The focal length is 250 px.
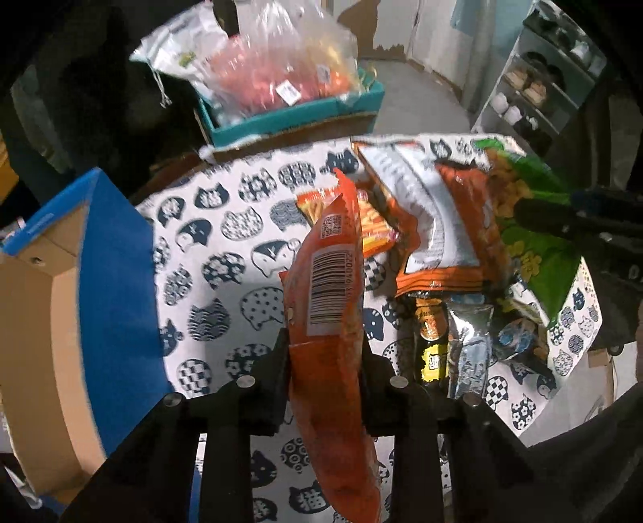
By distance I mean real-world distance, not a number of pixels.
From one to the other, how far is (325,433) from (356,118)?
1.655ft

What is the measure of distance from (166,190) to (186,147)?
464mm

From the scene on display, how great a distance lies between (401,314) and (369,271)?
5.3cm

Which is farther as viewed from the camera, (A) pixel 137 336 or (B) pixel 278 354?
(A) pixel 137 336

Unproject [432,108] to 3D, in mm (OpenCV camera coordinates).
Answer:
(578, -841, 970)

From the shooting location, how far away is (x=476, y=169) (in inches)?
8.59

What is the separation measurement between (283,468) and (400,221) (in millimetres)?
229

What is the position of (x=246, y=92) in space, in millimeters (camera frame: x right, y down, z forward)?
(-118, -286, 306)

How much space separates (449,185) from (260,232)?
18.5 cm

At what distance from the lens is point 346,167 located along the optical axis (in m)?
0.268

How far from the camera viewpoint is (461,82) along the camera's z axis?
3.278ft

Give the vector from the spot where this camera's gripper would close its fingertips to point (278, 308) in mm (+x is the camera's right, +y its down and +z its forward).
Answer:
(-36, -2, 82)

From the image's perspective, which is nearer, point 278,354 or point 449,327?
point 278,354

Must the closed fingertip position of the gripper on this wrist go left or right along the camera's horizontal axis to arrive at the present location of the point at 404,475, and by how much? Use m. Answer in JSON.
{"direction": "right", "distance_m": 0.020}

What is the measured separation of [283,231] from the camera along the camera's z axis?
24.2 centimetres

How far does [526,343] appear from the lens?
15.8 centimetres

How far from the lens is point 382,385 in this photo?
7.8cm

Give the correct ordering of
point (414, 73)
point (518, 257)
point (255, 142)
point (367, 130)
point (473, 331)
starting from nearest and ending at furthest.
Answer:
point (518, 257)
point (473, 331)
point (255, 142)
point (367, 130)
point (414, 73)

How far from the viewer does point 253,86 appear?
30.2 cm

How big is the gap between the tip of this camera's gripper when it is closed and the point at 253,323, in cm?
9.2

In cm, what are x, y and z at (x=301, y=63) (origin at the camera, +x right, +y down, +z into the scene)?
(-3.1, -34.5, 30.1)

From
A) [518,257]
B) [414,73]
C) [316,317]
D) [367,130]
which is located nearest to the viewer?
[316,317]

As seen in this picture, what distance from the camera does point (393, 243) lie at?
0.204 meters

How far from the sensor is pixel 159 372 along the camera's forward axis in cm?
17.0

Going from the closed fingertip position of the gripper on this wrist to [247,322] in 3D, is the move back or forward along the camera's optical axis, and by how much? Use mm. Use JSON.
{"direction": "forward", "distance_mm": 71}

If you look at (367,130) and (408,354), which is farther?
(367,130)

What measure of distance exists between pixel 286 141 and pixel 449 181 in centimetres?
31.0
